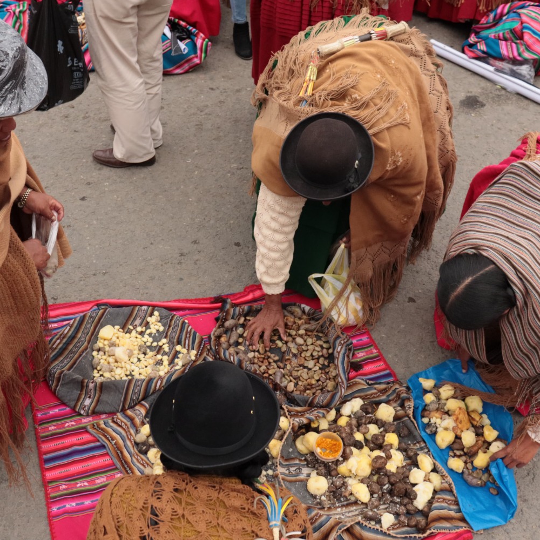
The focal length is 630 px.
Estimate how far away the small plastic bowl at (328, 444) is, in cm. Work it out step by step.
Edges: (328, 431), (328, 462)
Actual span ≈ 12.5 cm
Span in pixels = 462 − 431 = 31 px
Distance = focal length × actual span / span in pixels = 630 × 12.5 / 31 = 254.0 cm
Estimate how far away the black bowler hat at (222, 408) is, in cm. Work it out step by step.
Edges: (150, 415), (280, 415)
Actual span ≈ 35.4 cm
Span in pixels = 280 − 150 = 130 px
Distance = focal length × actual span / span in pixels = 630 × 35.4 / 130 = 171.6 cm
